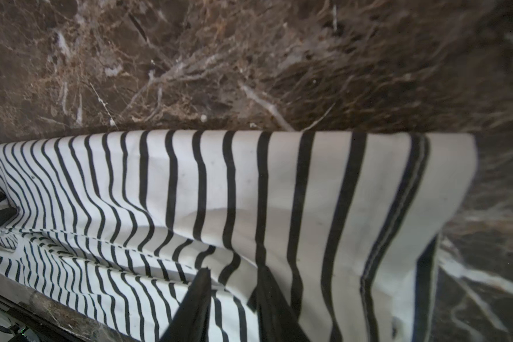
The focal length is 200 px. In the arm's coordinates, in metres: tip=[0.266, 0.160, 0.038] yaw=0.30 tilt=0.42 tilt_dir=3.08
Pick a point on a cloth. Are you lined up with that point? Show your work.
Cloth: pixel (140, 208)
Going straight down, the gripper lands at: (247, 251)
Gap right in the image ≈ -0.083 m
Gap up in the image ≈ 0.006 m
Image right, in the arm's axes = (cos(yaw), sin(yaw)) = (cos(0.30), sin(0.30)) = (0.955, 0.296)
Image up, in the arm's axes = (-sin(yaw), cos(yaw)) = (-0.296, 0.955)
Move = gap right × image right + gap up × image up = -0.083 × (0.955, 0.296) + 0.006 × (-0.296, 0.955) = (-0.081, -0.019) m
Goal = tip + move = (0.266, 0.160) + (-0.081, -0.019) = (0.185, 0.141) m
Length of the move = √((-0.081)² + (-0.019)²) = 0.083 m
Lined up (within 0.02 m)? 0.083 ≥ 0.02, so no
